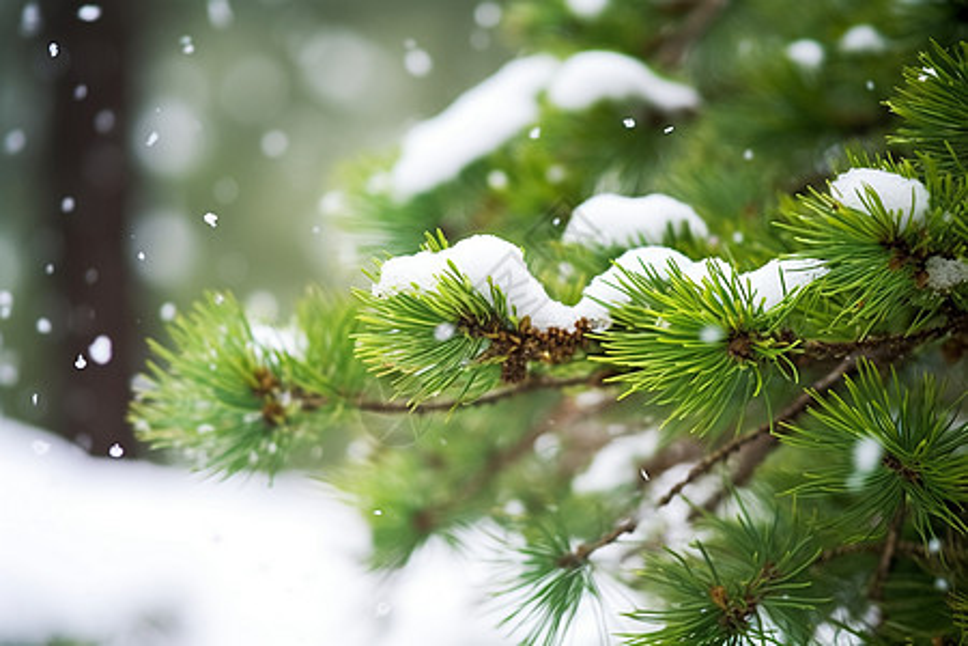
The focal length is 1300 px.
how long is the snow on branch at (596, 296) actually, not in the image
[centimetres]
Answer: 16
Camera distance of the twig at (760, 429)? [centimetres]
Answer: 51
